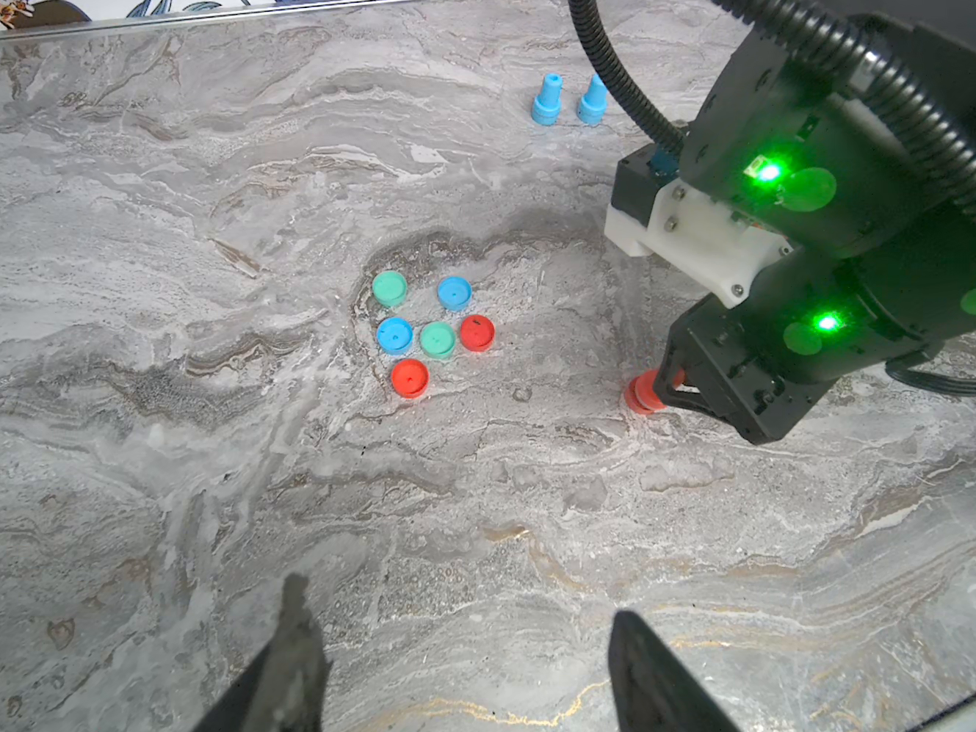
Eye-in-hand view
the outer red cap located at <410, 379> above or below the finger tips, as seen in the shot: Above.
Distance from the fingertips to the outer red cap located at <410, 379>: 10.3 inches.
